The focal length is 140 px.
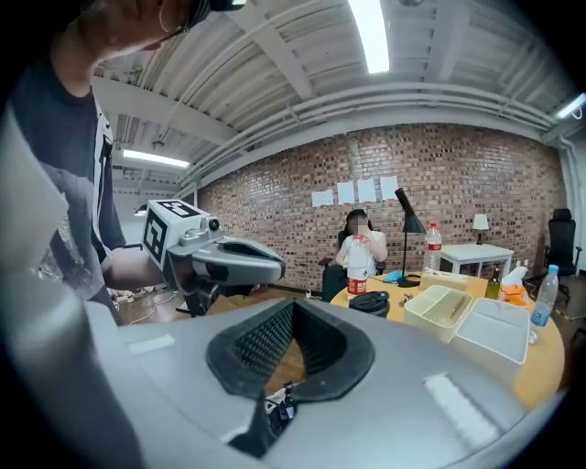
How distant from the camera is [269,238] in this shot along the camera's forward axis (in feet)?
7.490

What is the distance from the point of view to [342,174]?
168.9 centimetres

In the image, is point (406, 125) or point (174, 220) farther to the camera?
point (406, 125)

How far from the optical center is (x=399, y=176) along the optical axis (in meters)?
1.375

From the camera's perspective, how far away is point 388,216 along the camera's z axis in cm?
147.6

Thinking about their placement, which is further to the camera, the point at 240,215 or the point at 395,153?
the point at 240,215

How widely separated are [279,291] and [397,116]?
307.9 centimetres

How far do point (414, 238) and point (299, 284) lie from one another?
1.696 metres

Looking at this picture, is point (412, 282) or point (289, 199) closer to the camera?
point (412, 282)

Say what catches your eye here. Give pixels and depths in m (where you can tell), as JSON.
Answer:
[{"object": "brick wall", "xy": [475, 174]}, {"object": "seated person", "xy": [378, 245], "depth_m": 1.172}, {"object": "black lamp", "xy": [406, 220], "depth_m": 0.621}]

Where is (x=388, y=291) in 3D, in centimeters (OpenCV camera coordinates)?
(45.7, 30.6, 58.3)

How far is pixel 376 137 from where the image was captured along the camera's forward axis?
56.76 inches

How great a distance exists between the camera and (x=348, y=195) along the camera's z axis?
167.3cm

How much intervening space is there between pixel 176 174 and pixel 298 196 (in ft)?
11.975

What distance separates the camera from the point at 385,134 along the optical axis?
54.61 inches

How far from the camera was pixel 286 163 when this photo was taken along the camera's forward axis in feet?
6.759

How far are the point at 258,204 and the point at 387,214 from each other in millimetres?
1973

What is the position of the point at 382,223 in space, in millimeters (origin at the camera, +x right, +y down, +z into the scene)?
(1028, -87, 1515)
